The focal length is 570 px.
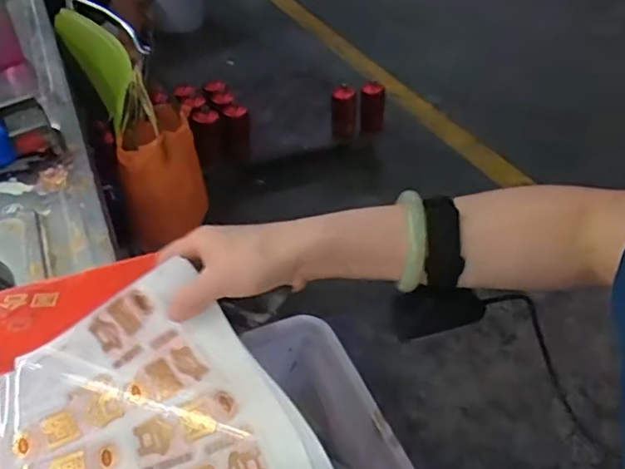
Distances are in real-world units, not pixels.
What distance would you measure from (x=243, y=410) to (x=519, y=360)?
98.3cm

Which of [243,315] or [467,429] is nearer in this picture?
[243,315]

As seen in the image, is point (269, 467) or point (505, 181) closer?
point (269, 467)

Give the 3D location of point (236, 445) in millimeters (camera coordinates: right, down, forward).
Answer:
(-60, 165, 445)

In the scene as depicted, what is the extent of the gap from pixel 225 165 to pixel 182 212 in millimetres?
870

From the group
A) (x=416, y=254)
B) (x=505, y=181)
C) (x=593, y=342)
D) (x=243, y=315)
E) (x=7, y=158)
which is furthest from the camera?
(x=505, y=181)

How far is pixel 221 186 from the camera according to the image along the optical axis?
1.85m

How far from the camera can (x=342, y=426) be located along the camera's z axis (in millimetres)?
1066

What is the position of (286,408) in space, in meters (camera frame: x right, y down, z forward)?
(-0.020, 0.134, 0.436)

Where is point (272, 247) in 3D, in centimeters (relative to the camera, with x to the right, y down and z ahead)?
(-2.9, 0.9, 40.4)

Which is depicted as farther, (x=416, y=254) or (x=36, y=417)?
(x=36, y=417)

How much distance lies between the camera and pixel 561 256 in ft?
1.32

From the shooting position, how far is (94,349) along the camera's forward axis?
497 mm

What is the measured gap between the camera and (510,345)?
1.31 meters

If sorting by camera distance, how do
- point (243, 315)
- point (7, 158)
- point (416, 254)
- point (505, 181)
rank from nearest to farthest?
point (416, 254) < point (243, 315) < point (7, 158) < point (505, 181)

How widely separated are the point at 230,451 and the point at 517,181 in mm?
1855

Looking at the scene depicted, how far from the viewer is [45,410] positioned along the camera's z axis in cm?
47.3

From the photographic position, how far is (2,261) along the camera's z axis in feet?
2.11

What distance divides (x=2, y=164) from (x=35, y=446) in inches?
17.21

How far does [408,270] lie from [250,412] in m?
0.17

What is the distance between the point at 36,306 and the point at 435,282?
39.3cm

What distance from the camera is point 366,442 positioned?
1001 mm

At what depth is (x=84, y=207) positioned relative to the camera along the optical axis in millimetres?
694
